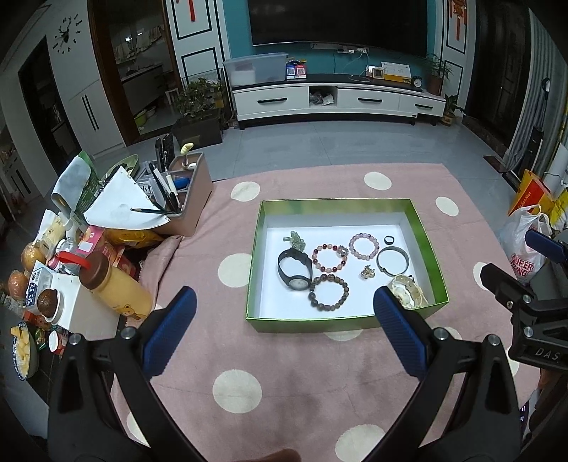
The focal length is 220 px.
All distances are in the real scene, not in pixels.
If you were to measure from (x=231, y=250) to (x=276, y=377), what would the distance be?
23.7 centimetres

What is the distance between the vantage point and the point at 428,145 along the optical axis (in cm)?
148.2

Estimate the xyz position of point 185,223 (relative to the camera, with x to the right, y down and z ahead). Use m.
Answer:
(-0.193, -0.003, 0.398)

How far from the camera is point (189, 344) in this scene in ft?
0.924

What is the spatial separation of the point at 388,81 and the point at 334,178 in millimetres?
1830

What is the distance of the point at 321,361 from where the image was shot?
0.260 meters

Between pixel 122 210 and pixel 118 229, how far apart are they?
0.059 m

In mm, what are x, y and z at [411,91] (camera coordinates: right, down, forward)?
(1155, -1201, 1445)

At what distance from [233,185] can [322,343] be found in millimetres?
405

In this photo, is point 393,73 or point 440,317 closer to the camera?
point 440,317

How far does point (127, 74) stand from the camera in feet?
7.063

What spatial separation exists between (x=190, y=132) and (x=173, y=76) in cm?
230.0

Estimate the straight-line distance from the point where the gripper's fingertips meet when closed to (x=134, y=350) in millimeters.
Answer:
93

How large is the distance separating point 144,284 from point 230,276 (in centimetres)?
17.9

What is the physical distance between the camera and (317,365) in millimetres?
256

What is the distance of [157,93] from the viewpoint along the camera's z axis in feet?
8.430

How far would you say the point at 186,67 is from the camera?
1443 mm

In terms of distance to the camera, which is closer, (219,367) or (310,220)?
(219,367)

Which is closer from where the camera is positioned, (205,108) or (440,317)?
(440,317)

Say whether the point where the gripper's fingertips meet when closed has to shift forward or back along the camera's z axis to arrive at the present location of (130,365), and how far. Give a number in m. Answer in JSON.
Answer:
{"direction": "back", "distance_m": 0.084}

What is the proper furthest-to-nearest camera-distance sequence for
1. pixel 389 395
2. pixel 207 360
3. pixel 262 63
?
pixel 262 63, pixel 207 360, pixel 389 395

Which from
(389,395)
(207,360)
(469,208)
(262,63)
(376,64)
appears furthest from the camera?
(376,64)

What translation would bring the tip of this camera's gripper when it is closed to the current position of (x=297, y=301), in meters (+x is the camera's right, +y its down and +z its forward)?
(0.021, 0.083, 0.192)

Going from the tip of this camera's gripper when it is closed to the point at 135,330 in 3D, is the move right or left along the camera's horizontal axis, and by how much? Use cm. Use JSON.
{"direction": "left", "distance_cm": 5.8}

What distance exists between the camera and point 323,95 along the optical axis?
1628mm

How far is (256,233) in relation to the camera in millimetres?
327

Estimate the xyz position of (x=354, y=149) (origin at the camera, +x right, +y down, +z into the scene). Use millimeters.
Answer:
(505, -539, 1435)
